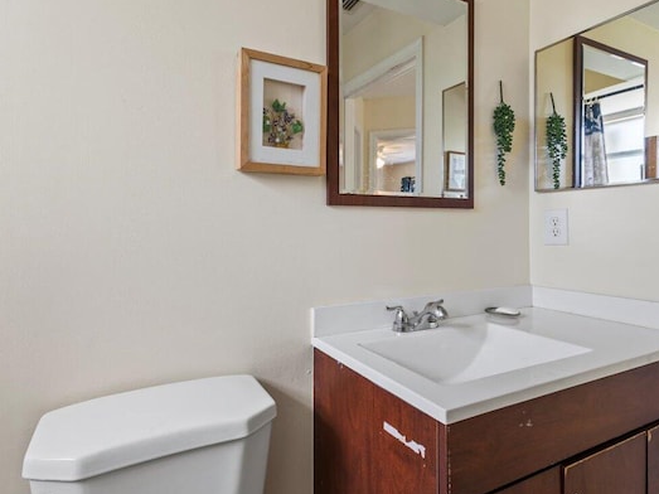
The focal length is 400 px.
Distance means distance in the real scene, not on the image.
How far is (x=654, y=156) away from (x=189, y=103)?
1.27 metres

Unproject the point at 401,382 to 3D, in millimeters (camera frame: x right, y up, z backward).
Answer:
(137, -261, -778)

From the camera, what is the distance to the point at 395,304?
1215 mm

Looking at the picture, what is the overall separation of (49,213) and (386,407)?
2.65 ft

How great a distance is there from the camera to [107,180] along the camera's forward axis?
33.9 inches

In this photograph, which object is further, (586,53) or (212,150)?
(586,53)

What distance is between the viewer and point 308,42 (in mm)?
1091

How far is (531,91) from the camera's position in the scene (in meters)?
1.49

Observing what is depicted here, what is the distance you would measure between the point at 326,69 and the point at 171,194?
531 mm

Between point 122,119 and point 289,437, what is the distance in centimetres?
90

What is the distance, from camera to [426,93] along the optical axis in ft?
4.20

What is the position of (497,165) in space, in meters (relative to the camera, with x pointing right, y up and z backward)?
(0.58, 0.29, -1.42)

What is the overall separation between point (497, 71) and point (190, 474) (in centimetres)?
151

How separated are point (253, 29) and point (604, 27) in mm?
1087

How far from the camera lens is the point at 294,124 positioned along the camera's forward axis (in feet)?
3.43

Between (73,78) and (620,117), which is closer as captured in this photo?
(73,78)

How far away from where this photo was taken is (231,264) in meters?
1.00

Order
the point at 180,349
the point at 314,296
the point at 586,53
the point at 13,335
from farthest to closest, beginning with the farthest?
the point at 586,53 → the point at 314,296 → the point at 180,349 → the point at 13,335

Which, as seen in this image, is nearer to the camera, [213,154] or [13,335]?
[13,335]

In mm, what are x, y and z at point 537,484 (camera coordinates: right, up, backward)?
(398, -457, -789)

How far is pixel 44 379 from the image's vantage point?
31.9 inches

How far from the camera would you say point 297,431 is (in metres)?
1.08

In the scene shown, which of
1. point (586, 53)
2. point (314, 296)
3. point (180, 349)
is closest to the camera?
point (180, 349)
